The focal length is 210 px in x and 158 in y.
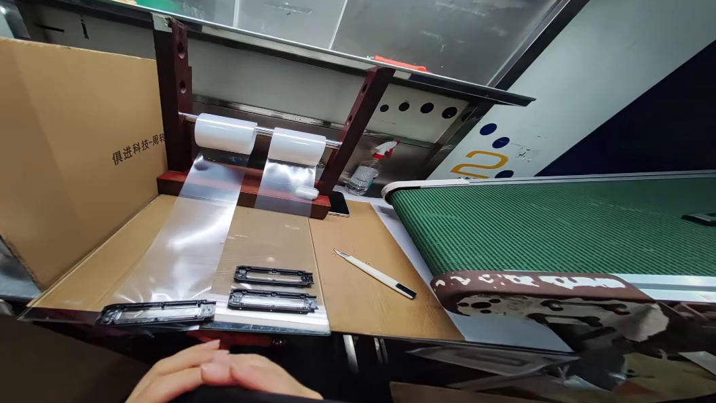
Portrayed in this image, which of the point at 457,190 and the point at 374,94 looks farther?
the point at 457,190

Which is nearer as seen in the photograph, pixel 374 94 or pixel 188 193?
pixel 188 193

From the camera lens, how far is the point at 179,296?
0.742 feet

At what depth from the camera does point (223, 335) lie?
0.825ft

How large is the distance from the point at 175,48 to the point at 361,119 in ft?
1.149

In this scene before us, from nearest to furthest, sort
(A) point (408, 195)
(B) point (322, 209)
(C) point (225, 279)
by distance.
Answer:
(C) point (225, 279), (B) point (322, 209), (A) point (408, 195)

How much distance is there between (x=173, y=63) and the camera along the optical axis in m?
0.261

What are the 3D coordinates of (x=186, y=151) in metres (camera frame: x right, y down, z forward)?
(-0.389, -0.158, 0.395)

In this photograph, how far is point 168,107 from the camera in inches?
11.89

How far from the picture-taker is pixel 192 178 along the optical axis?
1.155 ft

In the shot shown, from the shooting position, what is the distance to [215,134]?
0.348 meters

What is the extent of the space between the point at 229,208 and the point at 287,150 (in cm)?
19.9

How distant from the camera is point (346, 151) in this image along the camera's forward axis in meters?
0.460

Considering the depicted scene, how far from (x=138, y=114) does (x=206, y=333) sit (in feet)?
1.417

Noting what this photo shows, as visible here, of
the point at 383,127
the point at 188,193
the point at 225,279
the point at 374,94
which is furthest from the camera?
the point at 383,127

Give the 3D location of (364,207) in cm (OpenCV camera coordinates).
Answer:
(1.6, 2.5, 67.5)

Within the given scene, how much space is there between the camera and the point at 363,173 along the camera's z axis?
2.336 ft

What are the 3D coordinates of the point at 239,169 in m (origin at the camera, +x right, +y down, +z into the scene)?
(-0.258, -0.097, 0.419)

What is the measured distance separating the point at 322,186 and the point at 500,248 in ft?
1.141

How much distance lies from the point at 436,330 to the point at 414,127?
0.630 m

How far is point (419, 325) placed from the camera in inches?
14.49

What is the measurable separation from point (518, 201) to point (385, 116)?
0.411 meters

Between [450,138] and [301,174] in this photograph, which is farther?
[450,138]
